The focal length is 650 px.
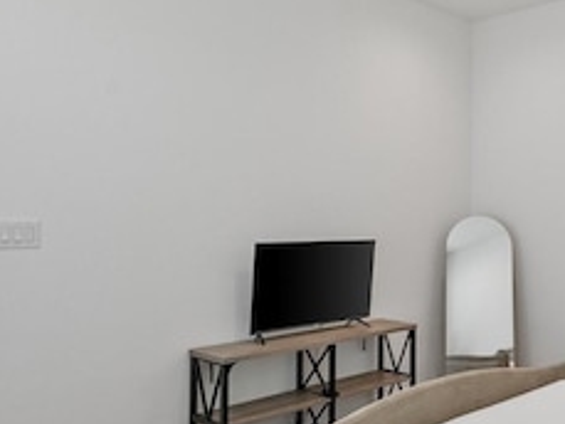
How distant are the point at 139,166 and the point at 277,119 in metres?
0.82

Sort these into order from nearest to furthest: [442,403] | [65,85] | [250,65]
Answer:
1. [442,403]
2. [65,85]
3. [250,65]

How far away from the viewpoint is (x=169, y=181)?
3315 mm

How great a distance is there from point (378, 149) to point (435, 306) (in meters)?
1.22

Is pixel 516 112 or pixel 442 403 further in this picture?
pixel 516 112

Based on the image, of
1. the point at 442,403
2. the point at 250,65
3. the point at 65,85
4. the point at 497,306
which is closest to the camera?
the point at 442,403

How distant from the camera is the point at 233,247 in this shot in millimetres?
3520

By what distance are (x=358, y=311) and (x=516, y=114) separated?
1.82 meters

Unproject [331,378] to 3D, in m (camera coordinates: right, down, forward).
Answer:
(0.31, 0.93, 3.62)

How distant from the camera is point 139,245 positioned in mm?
3232

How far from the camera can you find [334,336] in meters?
3.54

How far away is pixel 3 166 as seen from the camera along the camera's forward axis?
114 inches

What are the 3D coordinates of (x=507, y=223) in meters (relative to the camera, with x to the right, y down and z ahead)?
(1.61, 0.08, 4.38)

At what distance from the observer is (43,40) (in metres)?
2.99

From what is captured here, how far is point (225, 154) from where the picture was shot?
11.4 ft

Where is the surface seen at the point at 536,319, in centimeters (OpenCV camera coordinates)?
(176, 74, 420)

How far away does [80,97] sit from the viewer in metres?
3.07

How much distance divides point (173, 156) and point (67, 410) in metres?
1.22

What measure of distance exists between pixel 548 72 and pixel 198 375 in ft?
9.57

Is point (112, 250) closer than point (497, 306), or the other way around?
point (112, 250)

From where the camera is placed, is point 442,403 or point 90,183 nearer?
point 442,403

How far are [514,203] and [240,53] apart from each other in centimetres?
213

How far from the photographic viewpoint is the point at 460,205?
4.59 meters
